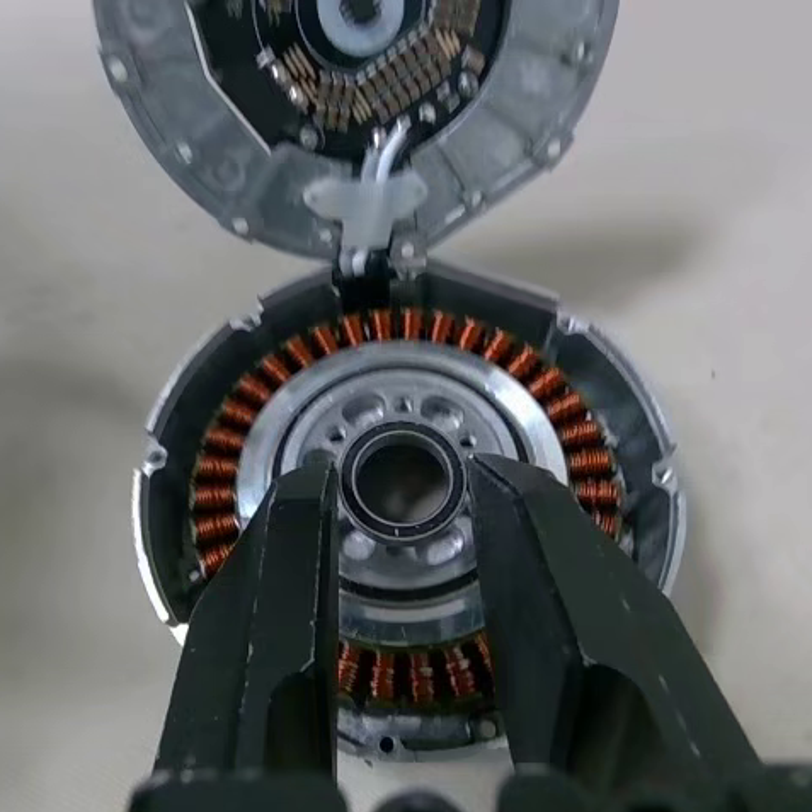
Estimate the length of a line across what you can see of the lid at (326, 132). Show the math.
Real span ≈ 8.0 cm
Endpoints: (140, 132), (571, 132)
Span in the image = 571 - 140 = 431 px
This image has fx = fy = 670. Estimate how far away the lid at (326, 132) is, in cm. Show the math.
Depth = focal length × real span / span in the image = 670 × 8.0 / 431 = 12.4 cm
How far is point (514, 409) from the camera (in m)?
0.123
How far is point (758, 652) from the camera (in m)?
0.127
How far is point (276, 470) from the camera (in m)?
0.123
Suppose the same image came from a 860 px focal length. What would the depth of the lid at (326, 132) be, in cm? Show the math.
Depth = focal length × real span / span in the image = 860 × 8.0 / 431 = 16.0 cm
